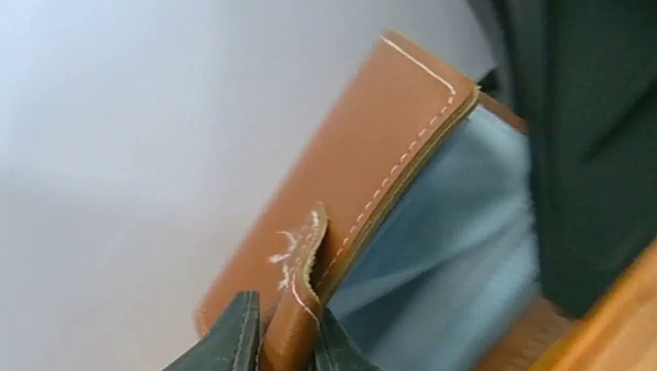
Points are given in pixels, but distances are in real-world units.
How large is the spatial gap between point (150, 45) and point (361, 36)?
30.2cm

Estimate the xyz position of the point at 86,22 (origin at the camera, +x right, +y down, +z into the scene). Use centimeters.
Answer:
(-28.7, -19.3, 69.9)

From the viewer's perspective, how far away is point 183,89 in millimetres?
763

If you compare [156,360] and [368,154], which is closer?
[368,154]

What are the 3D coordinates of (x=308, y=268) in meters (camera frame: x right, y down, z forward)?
(-0.004, 0.017, 0.122)

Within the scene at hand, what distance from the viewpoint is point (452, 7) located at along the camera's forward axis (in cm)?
94.0

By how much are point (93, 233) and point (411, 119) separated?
0.684 m

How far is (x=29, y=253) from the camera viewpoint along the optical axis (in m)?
0.697

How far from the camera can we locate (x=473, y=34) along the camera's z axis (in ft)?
3.169

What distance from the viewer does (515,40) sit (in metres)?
0.163

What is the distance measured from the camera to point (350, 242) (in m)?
0.124

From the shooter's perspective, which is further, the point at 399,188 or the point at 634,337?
the point at 634,337

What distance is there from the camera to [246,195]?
0.822 meters

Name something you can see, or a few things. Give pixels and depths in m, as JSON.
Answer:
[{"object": "card holder", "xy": [372, 147], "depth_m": 0.132}]

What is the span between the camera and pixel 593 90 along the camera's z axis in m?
0.138

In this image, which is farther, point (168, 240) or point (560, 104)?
point (168, 240)

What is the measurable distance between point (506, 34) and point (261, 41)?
0.670 metres
